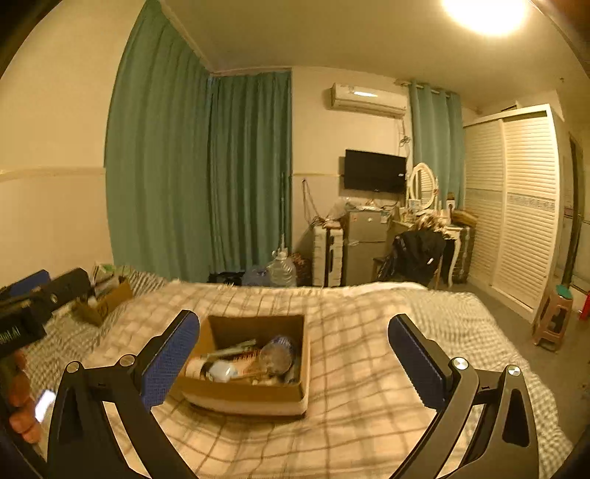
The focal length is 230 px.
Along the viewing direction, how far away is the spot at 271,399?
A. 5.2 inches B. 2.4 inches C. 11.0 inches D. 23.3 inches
C. 11.0 inches

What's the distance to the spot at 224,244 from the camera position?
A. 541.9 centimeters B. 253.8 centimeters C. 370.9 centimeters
B. 253.8 centimeters

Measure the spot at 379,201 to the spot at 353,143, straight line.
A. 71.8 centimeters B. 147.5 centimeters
A. 71.8 centimeters

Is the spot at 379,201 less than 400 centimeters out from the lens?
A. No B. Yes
B. Yes

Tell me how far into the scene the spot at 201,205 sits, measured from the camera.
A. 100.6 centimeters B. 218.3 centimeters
B. 218.3 centimeters

